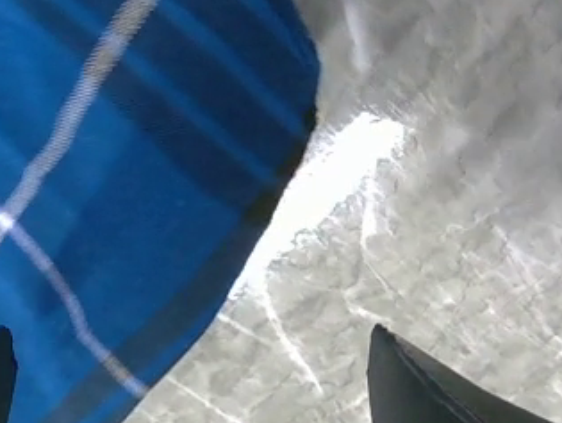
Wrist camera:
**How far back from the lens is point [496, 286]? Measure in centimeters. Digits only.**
18.7

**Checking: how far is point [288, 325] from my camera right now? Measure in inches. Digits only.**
8.2

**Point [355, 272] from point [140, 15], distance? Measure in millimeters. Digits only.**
88

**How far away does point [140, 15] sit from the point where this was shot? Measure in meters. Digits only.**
0.159

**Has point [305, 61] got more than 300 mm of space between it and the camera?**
Nope.

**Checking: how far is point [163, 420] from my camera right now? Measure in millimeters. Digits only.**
244

